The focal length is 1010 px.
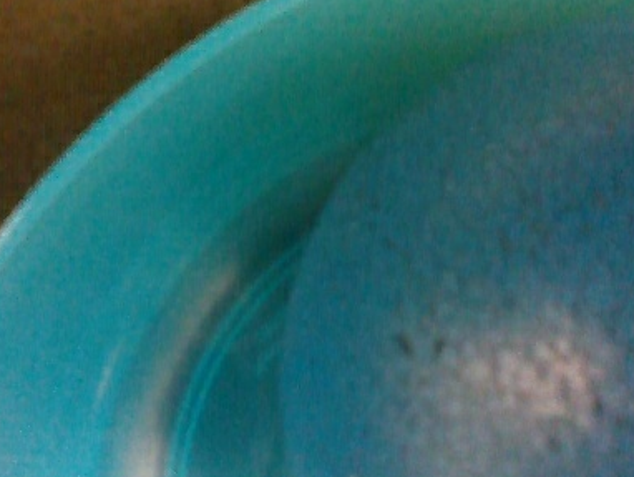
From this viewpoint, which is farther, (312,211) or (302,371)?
(312,211)

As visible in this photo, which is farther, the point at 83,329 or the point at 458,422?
the point at 83,329

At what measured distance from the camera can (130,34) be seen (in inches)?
4.71

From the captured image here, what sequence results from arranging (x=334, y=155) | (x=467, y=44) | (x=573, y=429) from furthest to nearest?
(x=334, y=155), (x=467, y=44), (x=573, y=429)

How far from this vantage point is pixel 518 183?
6.8 centimetres

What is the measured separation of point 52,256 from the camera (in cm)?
8.0

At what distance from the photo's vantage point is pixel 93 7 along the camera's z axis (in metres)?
0.119

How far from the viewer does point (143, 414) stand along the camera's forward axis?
11.7 cm

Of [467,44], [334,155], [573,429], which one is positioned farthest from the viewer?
[334,155]

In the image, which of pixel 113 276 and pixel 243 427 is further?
pixel 243 427

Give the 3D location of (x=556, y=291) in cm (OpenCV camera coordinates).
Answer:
(1.5, 0.3, 6.4)

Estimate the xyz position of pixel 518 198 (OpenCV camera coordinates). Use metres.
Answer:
(0.013, -0.003, 0.067)

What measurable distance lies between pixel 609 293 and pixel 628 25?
24 mm

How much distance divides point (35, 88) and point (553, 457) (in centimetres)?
8.1

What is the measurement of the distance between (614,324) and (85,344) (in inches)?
2.21

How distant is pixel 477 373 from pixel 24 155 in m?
0.074

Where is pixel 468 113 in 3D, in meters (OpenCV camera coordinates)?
(0.011, -0.009, 0.075)

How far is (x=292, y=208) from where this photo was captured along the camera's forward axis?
0.117m

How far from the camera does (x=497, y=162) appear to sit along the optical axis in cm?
7.0

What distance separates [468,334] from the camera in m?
0.065

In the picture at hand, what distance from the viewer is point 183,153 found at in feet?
0.286

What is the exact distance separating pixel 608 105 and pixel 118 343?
2.41 inches
